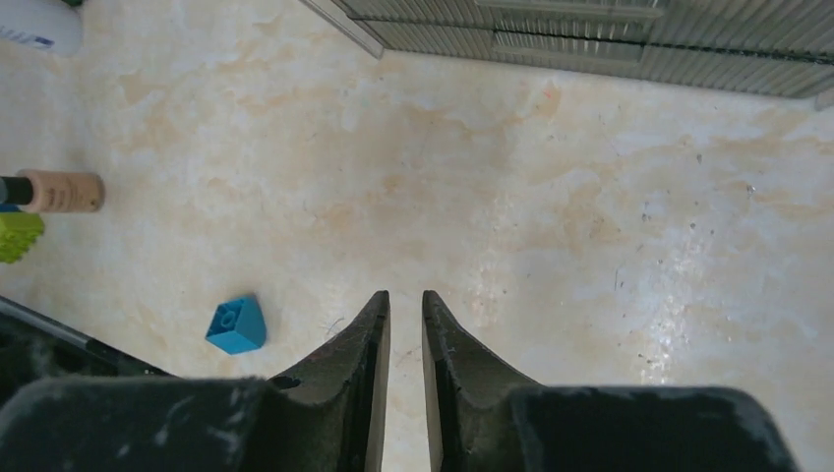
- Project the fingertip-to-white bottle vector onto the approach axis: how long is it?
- 29.1 centimetres.
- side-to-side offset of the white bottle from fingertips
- Left by 31.6 centimetres.
